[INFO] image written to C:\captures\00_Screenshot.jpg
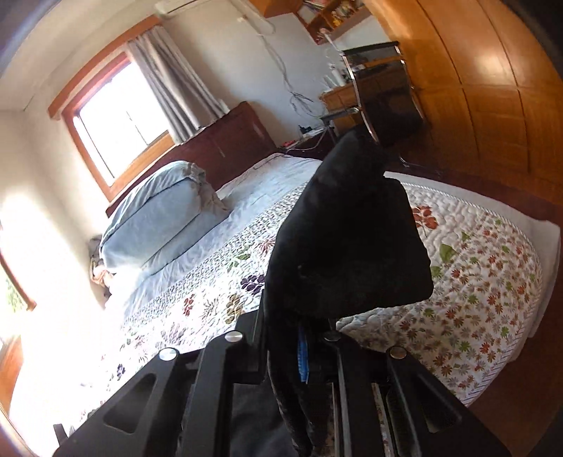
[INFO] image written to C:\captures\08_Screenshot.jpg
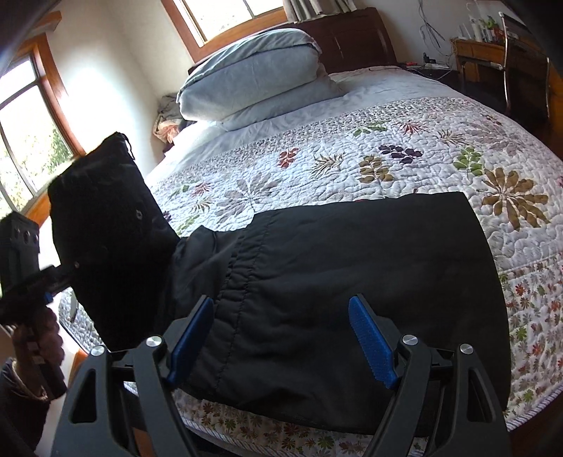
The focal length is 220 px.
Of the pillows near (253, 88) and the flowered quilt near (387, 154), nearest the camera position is the flowered quilt.
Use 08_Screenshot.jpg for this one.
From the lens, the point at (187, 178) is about 77.2 centimetres away.
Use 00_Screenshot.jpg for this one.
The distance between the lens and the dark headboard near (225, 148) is 187.3 centimetres.
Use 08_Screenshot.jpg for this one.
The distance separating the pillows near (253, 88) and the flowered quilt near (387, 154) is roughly 77.8 centimetres.
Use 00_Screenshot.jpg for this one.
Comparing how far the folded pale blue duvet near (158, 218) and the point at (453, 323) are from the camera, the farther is the folded pale blue duvet near (158, 218).
